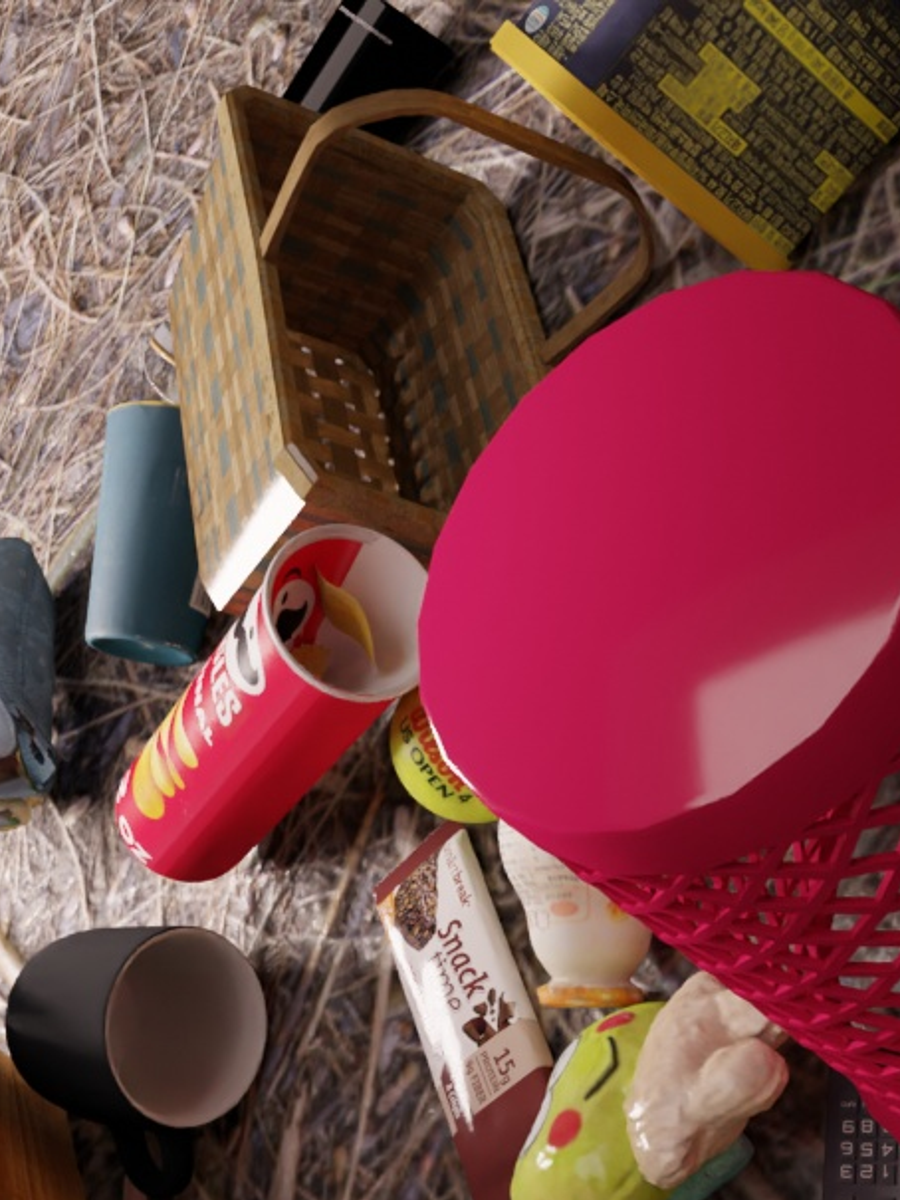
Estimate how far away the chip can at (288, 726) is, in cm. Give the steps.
Edges: (394, 541), (166, 879)
Real size across the line of sight: about 16.7 cm
Apparent size = sqrt((394 - 166)^2 + (879 - 541)^2) = 408 px
Focal length: about 1820 px
Depth = focal length * real size / apparent size = 1820 * 16.7 / 408 = 74.5 cm
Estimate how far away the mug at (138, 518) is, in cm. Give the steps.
Edges: (166, 402), (139, 662)
Real size across the line of sight: about 13.5 cm
Apparent size = sqrt((166 - 139)^2 + (662 - 402)^2) = 261 px
Depth = focal length * real size / apparent size = 1820 * 13.5 / 261 = 94.1 cm
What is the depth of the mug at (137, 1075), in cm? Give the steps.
Edges: (156, 927), (156, 1199)
Real size across the line of sight: about 12.1 cm
Apparent size = 1199 - 927 = 272 px
Depth = focal length * real size / apparent size = 1820 * 12.1 / 272 = 81.0 cm
